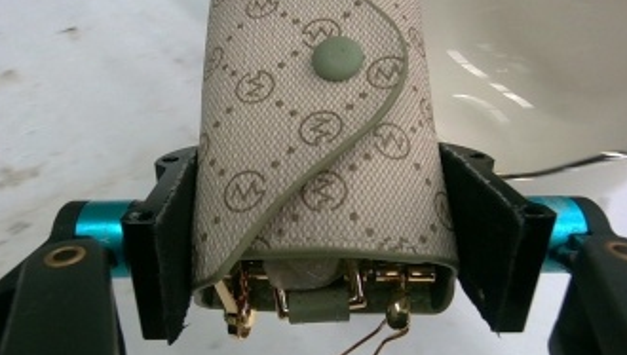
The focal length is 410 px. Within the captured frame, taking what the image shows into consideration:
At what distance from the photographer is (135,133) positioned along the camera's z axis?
22.5 cm

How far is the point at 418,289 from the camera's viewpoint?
81 millimetres

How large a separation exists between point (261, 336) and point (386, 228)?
12.5 cm

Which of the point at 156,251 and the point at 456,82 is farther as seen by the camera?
the point at 456,82

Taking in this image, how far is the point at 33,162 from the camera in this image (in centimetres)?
20.4

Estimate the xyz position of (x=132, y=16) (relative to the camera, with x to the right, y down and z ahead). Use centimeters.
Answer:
(-12.5, -11.1, 28.0)

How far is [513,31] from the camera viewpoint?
24.1 centimetres

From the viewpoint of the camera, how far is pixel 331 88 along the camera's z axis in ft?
0.26

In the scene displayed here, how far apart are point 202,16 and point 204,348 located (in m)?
0.23

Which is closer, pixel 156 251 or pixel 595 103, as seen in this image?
pixel 156 251

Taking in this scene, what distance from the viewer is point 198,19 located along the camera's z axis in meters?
0.29

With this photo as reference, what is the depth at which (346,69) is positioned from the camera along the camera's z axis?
81 mm

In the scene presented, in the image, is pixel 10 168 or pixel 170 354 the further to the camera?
pixel 10 168

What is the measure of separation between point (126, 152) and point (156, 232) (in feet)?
0.55

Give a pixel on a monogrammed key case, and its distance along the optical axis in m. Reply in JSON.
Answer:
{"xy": [322, 131], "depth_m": 0.077}

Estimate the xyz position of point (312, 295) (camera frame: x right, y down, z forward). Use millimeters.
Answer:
(0, 22, 77)

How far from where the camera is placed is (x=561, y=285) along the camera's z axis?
221 millimetres
